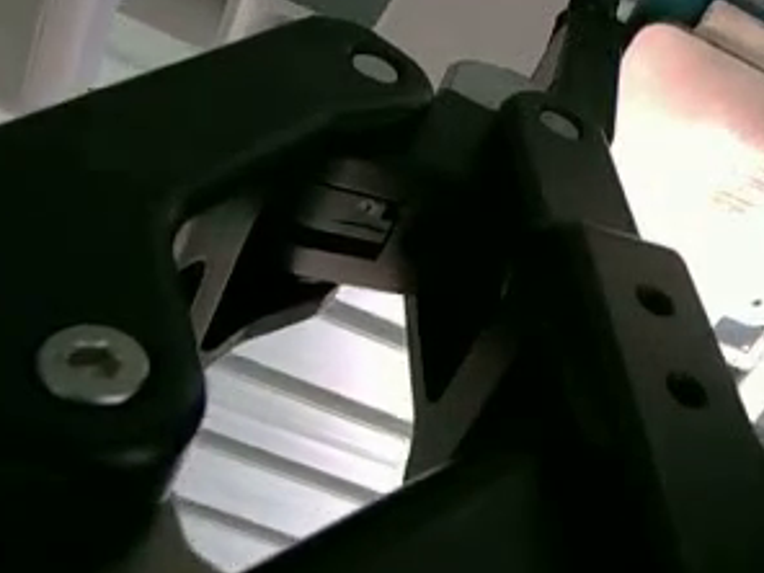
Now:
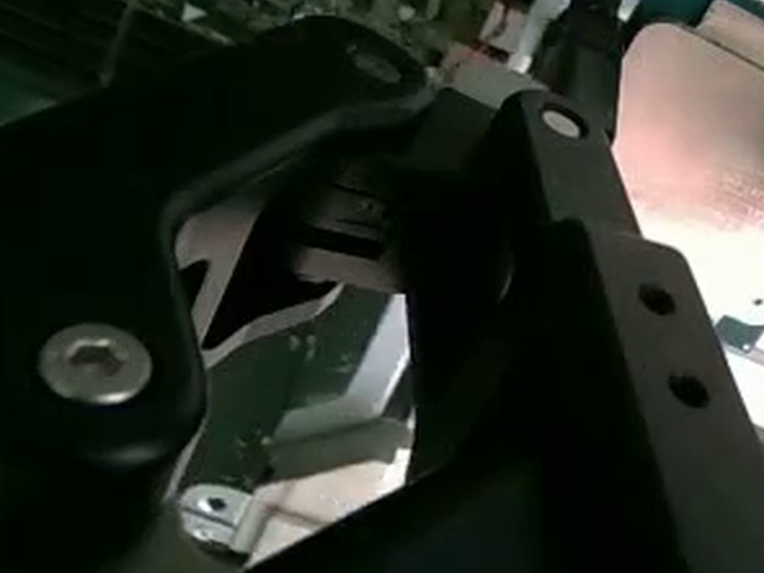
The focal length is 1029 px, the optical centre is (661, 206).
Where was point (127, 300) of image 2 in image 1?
on the gripper
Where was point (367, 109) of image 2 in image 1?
on the gripper
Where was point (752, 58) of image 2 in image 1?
moved
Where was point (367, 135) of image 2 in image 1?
on the gripper
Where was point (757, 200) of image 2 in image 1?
moved
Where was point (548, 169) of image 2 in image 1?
on the gripper
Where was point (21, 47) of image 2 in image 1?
out of view
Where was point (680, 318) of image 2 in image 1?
on the gripper
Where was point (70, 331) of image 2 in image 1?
on the gripper
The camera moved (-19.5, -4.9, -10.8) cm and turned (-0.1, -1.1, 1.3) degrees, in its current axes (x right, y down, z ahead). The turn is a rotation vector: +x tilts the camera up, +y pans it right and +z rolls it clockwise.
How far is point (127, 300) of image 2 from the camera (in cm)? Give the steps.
Match in image 1: it moves with the camera, so can't triangulate
Depth by eye: about 6.9 cm
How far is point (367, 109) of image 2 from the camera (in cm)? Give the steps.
Match in image 1: it moves with the camera, so can't triangulate
Depth by eye: about 10.1 cm
